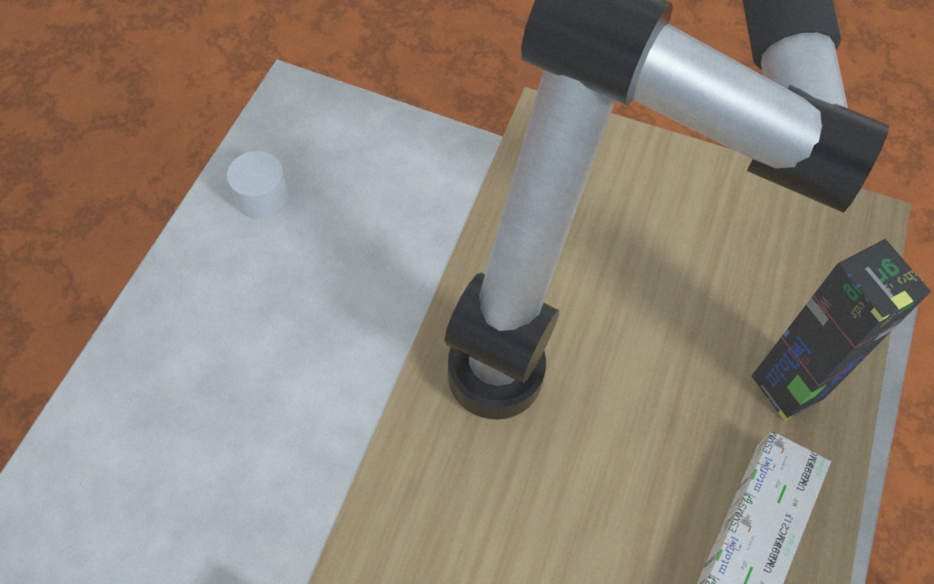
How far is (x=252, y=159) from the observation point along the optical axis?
2.652ft

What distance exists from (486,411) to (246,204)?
0.28m

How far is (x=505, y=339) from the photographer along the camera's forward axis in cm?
64.6

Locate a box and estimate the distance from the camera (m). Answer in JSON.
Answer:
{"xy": [839, 328], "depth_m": 0.626}

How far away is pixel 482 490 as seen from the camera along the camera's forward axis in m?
0.71

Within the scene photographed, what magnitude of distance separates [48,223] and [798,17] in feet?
5.37

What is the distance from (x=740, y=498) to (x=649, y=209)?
0.28m

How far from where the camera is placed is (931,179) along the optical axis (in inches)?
77.16

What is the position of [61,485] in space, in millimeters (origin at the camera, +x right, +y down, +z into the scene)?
(-308, 147, 704)

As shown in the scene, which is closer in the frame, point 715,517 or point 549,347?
point 715,517

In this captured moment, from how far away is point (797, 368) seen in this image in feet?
2.28

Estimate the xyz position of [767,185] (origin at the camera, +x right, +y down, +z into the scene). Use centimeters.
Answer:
(27.7, -9.9, 85.5)

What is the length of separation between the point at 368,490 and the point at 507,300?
0.643 feet

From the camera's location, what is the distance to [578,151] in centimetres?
54.3

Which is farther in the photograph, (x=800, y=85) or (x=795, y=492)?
(x=795, y=492)

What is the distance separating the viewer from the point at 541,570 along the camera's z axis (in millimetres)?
684

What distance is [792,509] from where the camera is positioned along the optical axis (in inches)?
26.52

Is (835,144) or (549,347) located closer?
(835,144)
